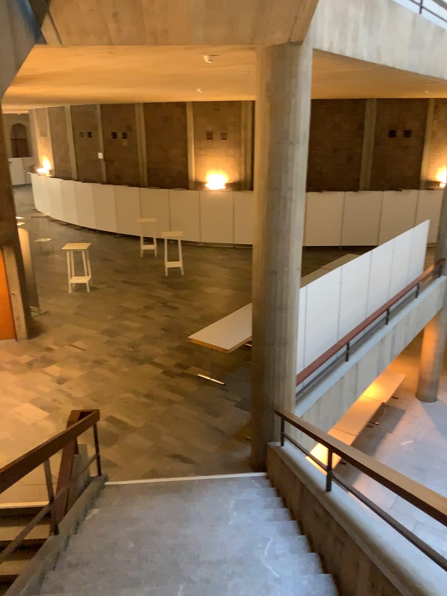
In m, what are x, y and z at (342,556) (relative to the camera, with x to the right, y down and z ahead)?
(0.71, 1.58, 2.96)

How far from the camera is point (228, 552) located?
3.66 metres

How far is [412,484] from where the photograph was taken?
217cm

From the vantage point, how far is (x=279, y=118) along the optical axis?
15.5ft

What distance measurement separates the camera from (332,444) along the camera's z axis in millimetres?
3279

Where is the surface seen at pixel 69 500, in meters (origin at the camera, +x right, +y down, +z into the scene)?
(-1.40, 1.92, 4.54)

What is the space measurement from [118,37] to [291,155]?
73.0 inches

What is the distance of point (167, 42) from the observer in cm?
438

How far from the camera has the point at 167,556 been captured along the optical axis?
3615 mm

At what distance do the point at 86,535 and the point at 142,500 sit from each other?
0.85 m

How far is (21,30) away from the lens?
12.4 ft

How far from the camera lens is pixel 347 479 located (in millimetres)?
3520

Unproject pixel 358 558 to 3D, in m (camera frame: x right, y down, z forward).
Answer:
(0.75, 1.47, 2.73)

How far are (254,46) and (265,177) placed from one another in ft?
3.85

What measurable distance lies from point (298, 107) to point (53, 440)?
3.52m

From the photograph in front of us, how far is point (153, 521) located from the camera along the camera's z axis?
4277mm
